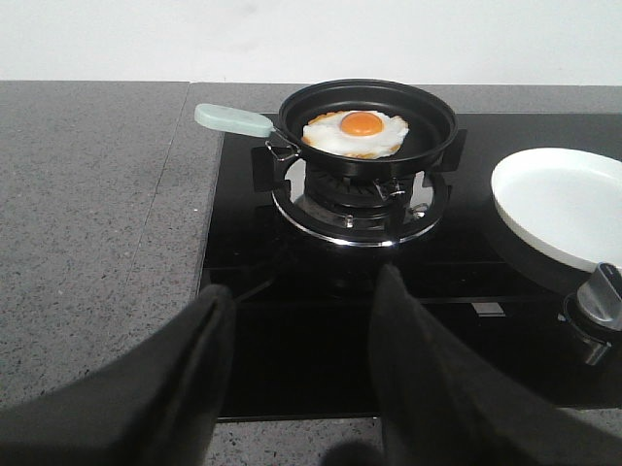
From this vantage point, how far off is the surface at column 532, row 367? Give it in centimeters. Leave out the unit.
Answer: 33.8
